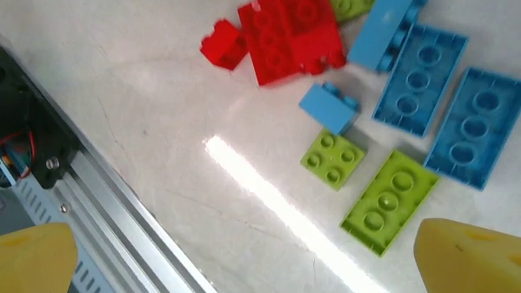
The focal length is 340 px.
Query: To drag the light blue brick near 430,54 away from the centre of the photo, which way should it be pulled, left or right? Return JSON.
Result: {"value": "right"}
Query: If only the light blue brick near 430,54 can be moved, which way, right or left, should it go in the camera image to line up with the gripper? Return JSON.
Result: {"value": "left"}
